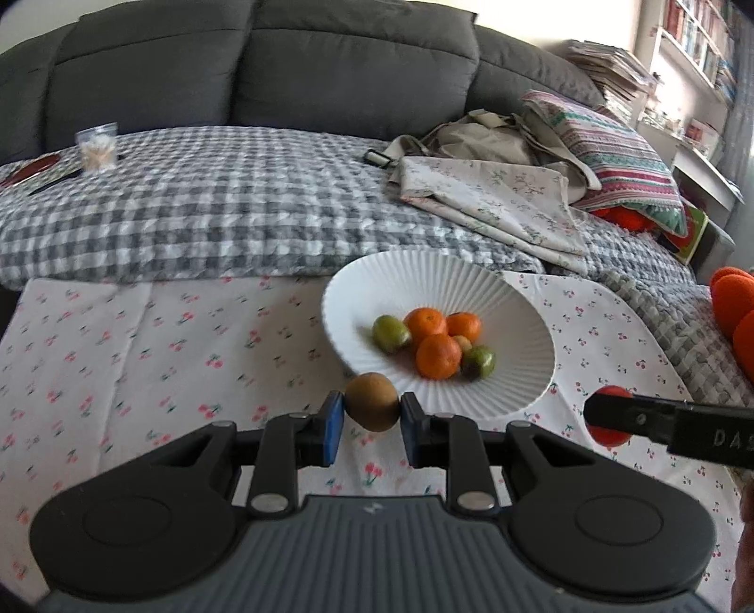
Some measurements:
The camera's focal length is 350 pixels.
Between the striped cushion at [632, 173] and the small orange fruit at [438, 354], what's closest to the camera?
small orange fruit
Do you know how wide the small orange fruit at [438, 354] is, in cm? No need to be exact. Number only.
4
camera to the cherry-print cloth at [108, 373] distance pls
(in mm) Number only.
235
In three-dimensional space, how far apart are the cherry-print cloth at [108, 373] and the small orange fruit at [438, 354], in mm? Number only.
279
